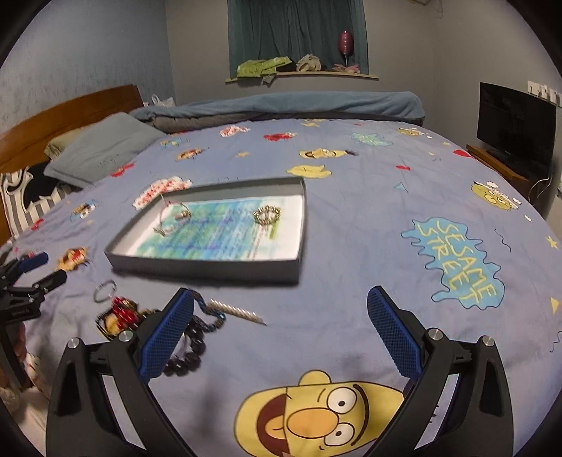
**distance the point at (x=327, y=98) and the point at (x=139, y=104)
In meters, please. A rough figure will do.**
1.5

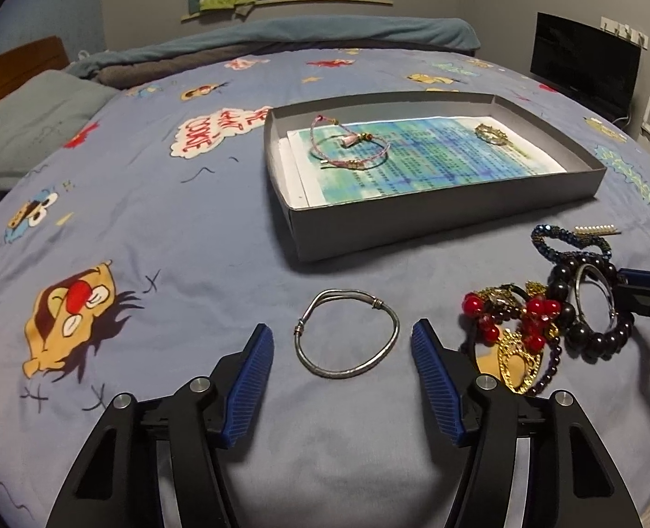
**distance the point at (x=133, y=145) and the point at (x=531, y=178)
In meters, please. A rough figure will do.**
0.5

